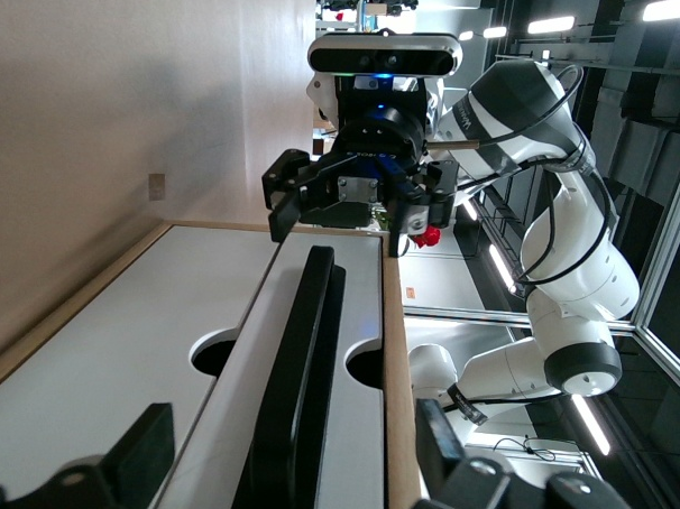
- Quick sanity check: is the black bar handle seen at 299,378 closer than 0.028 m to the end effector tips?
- yes
